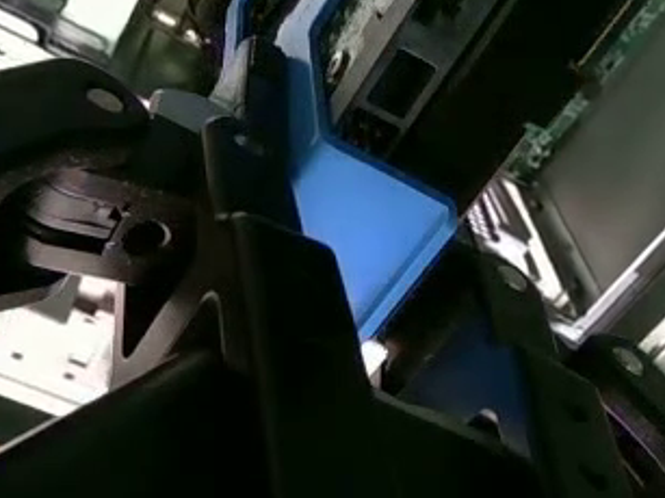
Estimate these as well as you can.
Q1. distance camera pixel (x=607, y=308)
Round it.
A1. Roughly 38 cm from the viewpoint.

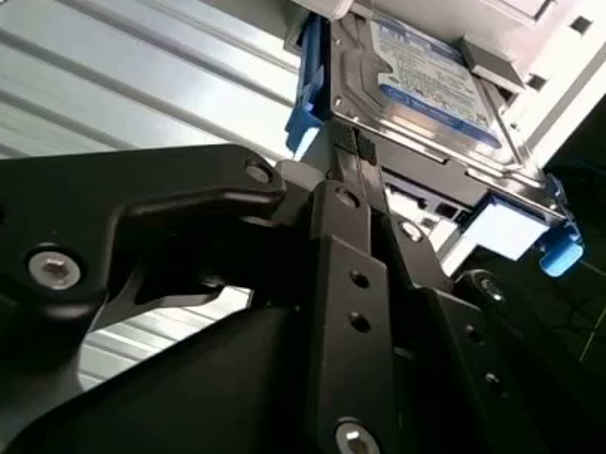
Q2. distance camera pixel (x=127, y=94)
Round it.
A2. Roughly 37 cm from the viewpoint.

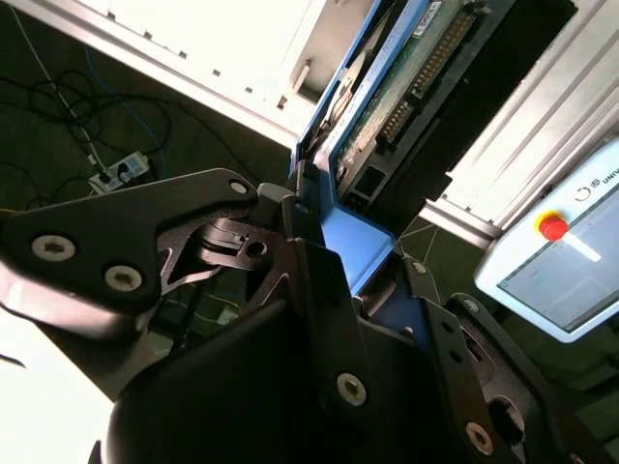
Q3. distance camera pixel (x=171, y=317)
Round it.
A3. Roughly 169 cm from the viewpoint.

